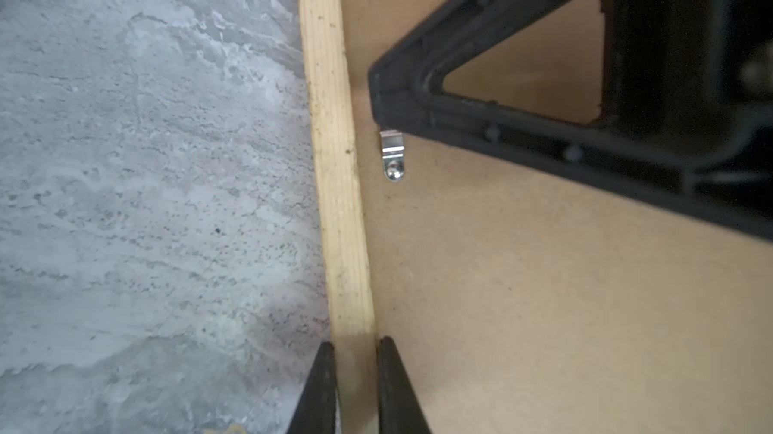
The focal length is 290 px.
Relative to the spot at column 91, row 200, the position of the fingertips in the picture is lower.
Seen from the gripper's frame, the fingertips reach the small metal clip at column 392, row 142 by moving 1in right, 2in up and 2in forward.
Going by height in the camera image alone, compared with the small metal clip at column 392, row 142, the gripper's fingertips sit lower.
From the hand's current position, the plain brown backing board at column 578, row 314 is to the right.
